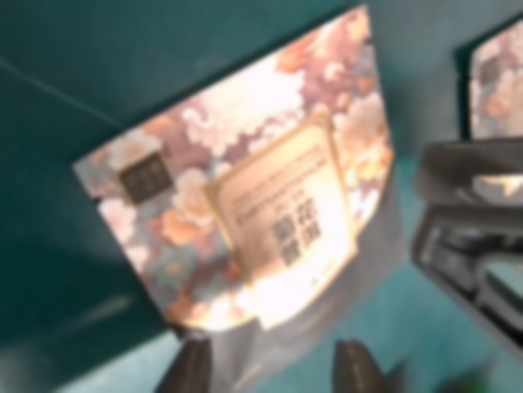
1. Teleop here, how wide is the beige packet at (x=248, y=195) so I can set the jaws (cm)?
8.0 centimeters
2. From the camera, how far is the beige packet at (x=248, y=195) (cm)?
10.3 centimeters
